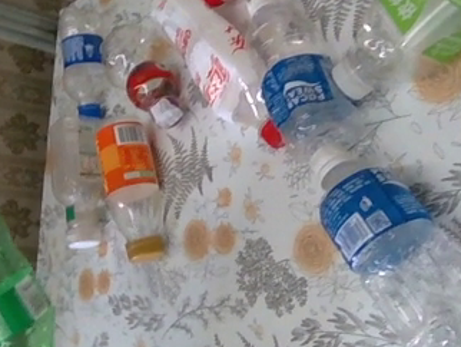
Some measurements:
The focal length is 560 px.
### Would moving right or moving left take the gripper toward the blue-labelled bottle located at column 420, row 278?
Right

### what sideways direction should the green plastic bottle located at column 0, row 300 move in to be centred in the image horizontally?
Right

